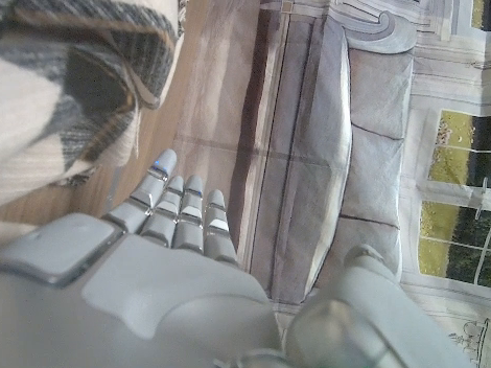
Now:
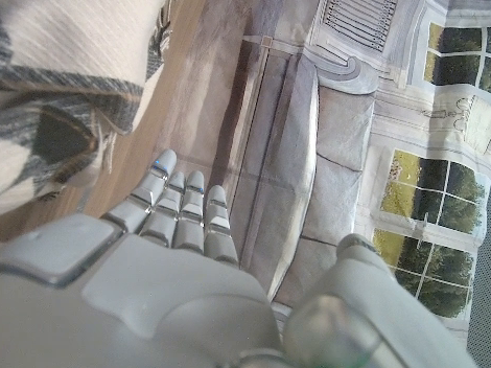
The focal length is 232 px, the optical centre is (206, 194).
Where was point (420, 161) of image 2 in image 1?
[473, 120]
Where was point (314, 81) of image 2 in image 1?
[343, 43]
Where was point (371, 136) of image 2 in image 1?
[412, 98]
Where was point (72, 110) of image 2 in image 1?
[103, 57]
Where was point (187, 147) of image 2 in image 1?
[209, 132]
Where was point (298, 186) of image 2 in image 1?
[333, 161]
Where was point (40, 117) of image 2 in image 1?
[68, 54]
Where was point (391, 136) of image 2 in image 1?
[436, 96]
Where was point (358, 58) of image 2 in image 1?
[391, 12]
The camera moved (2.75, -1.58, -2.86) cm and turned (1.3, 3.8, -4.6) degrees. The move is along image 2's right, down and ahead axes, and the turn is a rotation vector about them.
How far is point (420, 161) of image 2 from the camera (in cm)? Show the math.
In image 1: (473, 120)
Lens distortion: small, but non-square pixels can throw off triangulation
Depth by eye ≈ 57.9 cm
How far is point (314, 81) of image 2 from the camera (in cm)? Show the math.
In image 1: (343, 43)
Lens distortion: small, but non-square pixels can throw off triangulation
Depth by eye ≈ 56.9 cm
